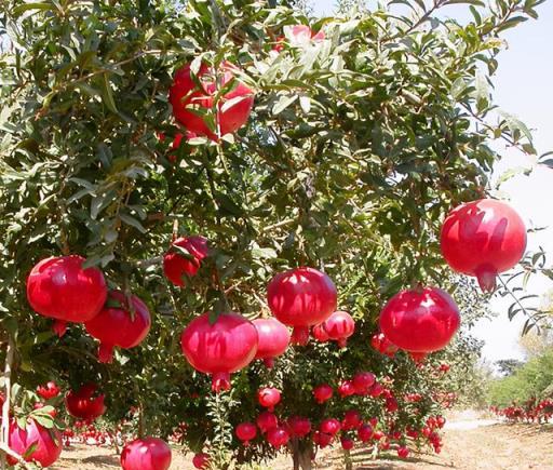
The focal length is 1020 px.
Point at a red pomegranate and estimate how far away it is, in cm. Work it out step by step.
Location: (483, 240)
Opposite edges: (445, 259), (522, 219)
Size in the image = sqrt((522 - 445)^2 + (259 - 219)^2) = 87 px
Real size: about 10.5 cm
Depth = focal length * real size / size in the image = 1020 * 10.5 / 87 = 123.1 cm
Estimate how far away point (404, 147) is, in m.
1.34
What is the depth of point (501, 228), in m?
1.23
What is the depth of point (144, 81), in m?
1.43
